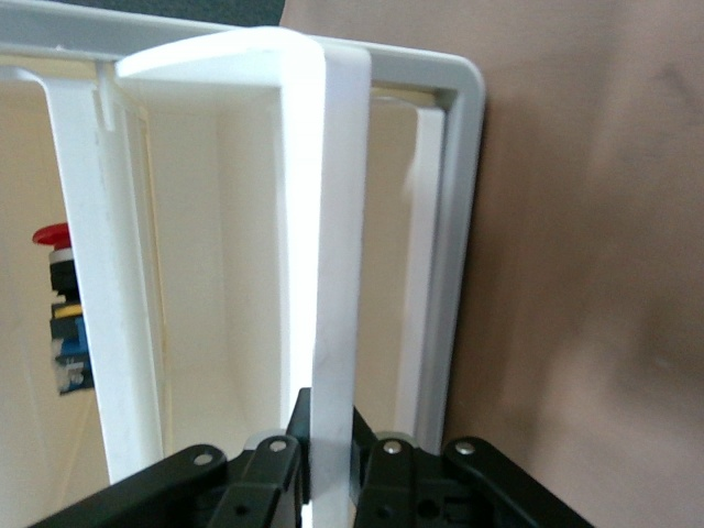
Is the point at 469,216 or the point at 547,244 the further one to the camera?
the point at 469,216

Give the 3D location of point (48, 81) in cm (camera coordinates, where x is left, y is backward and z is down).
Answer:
(9.3, -12.8, -5.7)

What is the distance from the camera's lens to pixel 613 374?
0.138m

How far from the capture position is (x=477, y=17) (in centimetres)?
18.8

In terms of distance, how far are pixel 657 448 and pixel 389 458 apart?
0.273ft

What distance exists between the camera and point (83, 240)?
14.2 cm

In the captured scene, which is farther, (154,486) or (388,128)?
(388,128)

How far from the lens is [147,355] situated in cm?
16.8

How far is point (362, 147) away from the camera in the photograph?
10.0 cm

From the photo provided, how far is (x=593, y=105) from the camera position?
0.139 m

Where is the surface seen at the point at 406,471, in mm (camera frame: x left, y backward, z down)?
(-12, -102, 49)

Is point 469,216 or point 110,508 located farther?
point 469,216

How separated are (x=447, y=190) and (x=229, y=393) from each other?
0.305 meters

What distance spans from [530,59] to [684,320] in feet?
0.352

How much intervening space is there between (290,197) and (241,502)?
0.123 meters

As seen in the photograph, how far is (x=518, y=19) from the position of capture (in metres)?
0.167

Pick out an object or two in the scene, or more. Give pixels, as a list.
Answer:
- red-capped button [55,297]

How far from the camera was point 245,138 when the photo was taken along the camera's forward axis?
24.7cm
